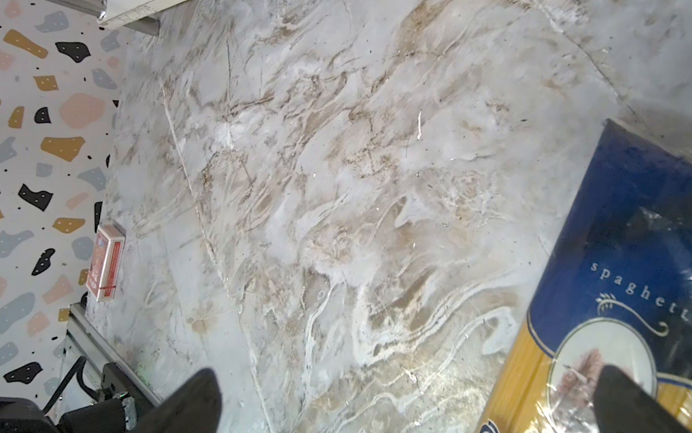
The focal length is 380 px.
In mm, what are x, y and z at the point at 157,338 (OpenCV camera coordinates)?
(-218, 132, 521)

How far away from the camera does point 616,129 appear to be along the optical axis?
0.503 ft

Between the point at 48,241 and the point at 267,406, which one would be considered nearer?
the point at 267,406

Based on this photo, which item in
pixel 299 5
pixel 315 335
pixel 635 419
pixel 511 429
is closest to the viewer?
pixel 635 419

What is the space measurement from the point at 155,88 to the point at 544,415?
60.4cm

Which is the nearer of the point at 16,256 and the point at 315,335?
the point at 315,335

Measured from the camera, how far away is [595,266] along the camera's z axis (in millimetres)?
155

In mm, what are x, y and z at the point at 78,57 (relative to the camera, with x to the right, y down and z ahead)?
(-442, -257, 702)

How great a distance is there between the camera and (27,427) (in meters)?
0.440

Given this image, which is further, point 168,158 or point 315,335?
point 168,158

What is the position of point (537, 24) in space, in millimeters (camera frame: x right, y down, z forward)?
(112, -105, 197)

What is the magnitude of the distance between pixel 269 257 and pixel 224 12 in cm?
28.3

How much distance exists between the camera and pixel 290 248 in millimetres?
350

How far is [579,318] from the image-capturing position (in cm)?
15.9

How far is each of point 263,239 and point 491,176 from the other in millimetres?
231

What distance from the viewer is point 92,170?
749 mm

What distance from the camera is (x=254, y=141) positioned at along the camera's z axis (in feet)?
1.302

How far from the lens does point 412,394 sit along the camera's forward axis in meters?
0.255

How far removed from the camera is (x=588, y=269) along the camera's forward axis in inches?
6.18

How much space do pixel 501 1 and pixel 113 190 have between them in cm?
65.0

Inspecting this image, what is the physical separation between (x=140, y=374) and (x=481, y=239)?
0.493 meters

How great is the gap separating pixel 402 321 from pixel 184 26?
478 millimetres

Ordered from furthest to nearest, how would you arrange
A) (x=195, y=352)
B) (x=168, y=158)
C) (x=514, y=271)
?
(x=168, y=158)
(x=195, y=352)
(x=514, y=271)
